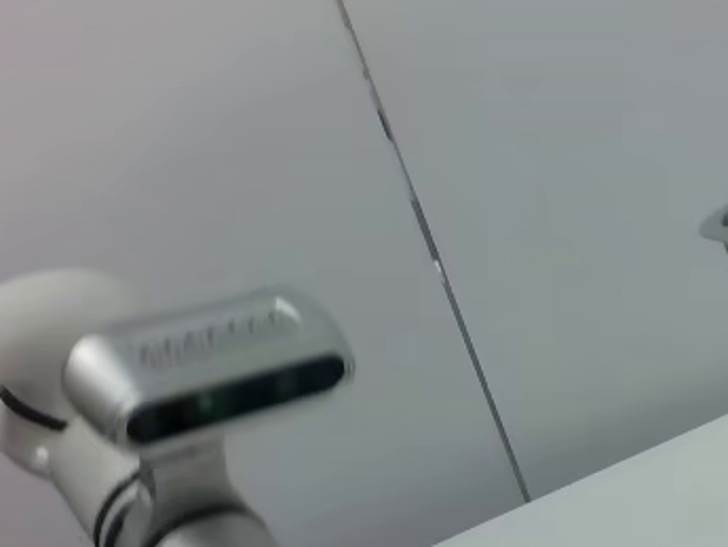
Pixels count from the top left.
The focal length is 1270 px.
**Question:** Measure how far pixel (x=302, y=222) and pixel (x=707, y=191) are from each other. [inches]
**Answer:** 11.3 inches

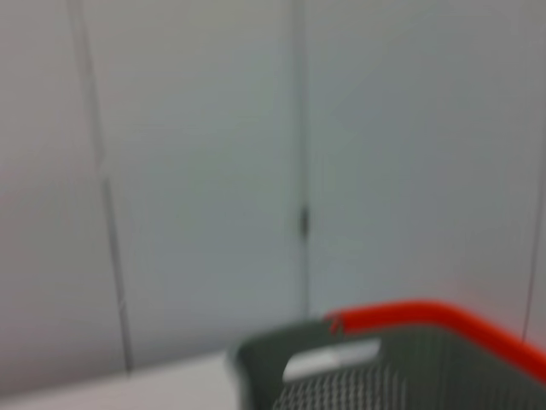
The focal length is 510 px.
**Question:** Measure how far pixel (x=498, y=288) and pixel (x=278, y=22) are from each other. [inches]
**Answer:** 18.3 inches

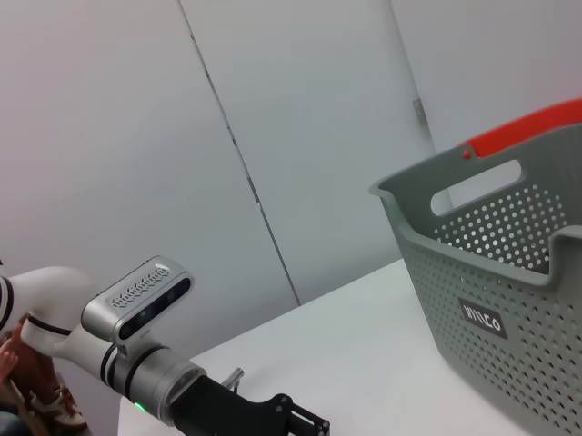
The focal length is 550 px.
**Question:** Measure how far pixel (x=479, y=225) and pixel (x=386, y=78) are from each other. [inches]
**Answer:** 14.4 inches

